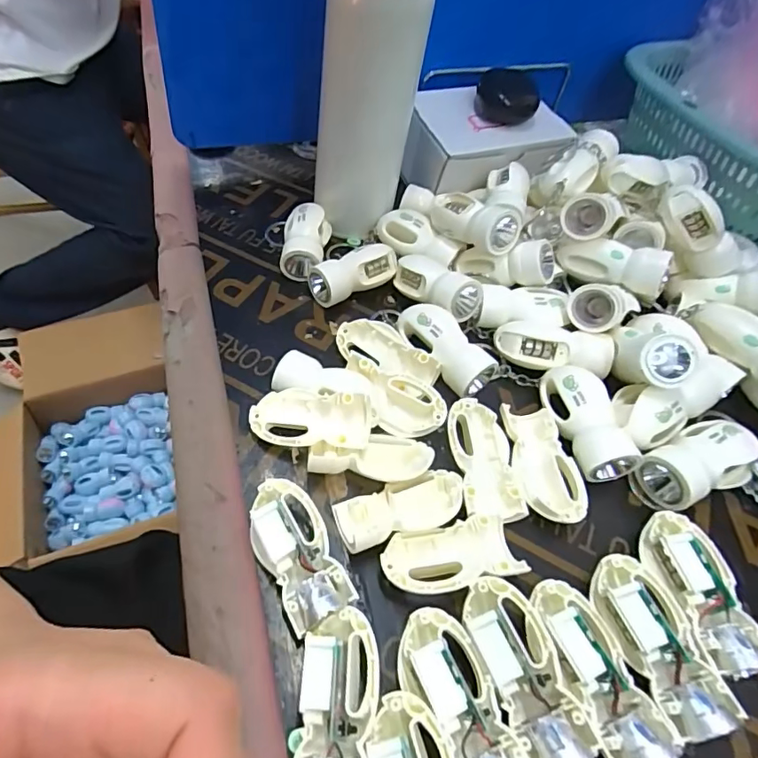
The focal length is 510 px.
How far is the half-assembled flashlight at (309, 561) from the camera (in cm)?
23.8
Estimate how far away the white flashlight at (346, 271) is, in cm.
36.0
